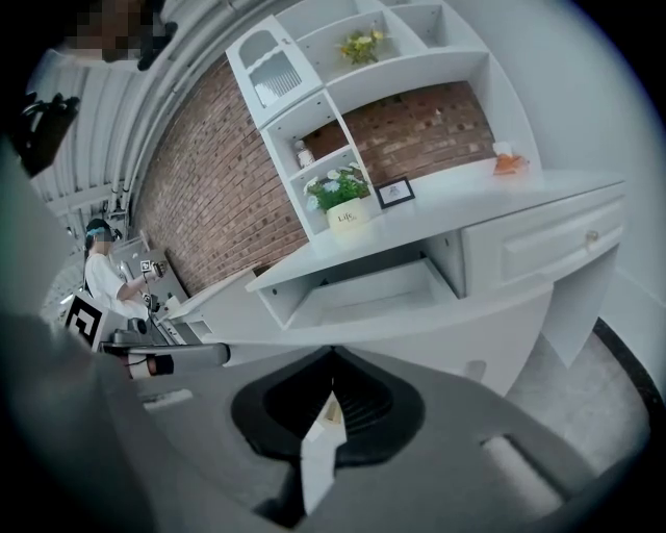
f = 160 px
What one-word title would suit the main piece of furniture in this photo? Desk
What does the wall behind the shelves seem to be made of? It seems to be made of reddish-brown brick.
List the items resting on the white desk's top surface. potted flowers, small framed picture, orange-and-white item
Depth to point (201,263), please. No need to be exact. about 1321mm
Out of point (328,275) and the open drawer near (364,294), which is closer in? the open drawer near (364,294)
